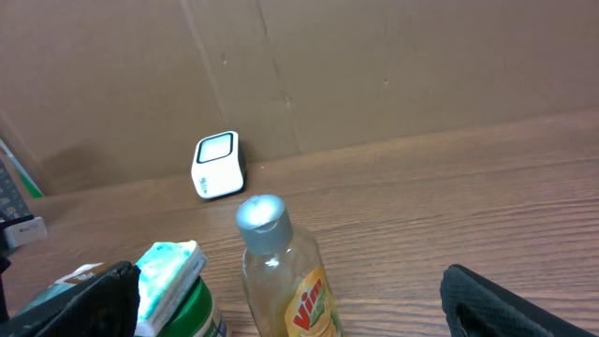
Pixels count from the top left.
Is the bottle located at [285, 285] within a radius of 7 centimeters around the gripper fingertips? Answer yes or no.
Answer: No.
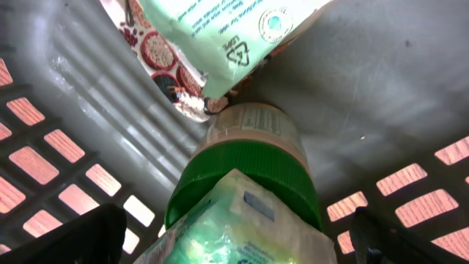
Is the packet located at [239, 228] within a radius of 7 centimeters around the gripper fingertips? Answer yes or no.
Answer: Yes.
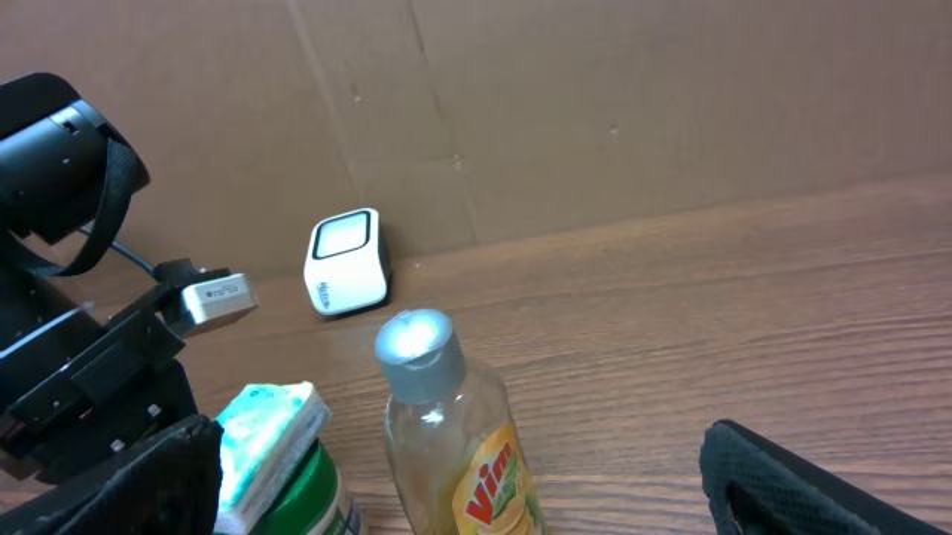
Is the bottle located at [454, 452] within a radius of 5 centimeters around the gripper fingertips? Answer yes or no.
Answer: No.
